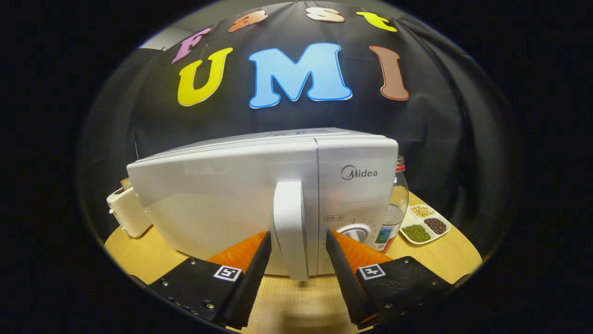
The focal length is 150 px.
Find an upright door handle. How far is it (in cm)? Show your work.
Location: (290, 227)
Edge pixels: (274, 231), (304, 230)
Span in the image = √((304 - 274)² + (231 - 230)²) = 30 px
Real span ≈ 2.1 cm
Distance from the camera = focal length × real span / span in the image = 150 × 2.1 / 30 = 10.5 cm
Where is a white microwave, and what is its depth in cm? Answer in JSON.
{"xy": [259, 195], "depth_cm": 11.8}
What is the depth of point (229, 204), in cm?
12.2
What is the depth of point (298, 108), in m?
0.451
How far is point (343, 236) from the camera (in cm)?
11.8
